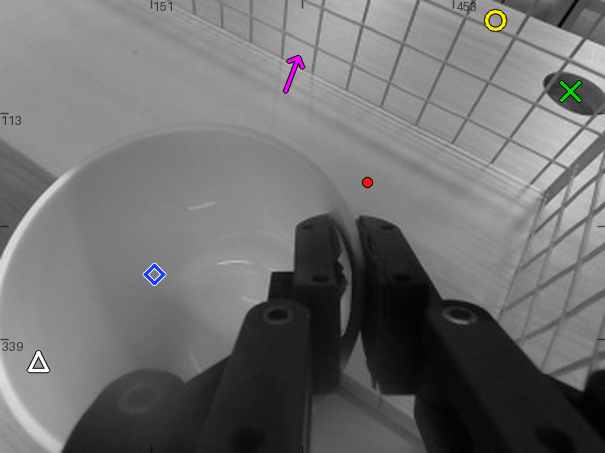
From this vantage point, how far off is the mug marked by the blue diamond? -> Its depth is about 6.7 in.
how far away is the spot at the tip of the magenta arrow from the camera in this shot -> I'd say 11.7 in.
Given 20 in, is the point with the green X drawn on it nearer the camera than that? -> Yes
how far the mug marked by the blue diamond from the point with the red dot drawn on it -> ~4.9 in
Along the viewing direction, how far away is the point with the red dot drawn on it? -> That's 9.1 in.
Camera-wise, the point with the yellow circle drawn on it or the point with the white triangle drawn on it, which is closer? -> That's the point with the white triangle drawn on it.
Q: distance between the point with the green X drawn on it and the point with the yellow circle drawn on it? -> That's roughly 3.7 in.
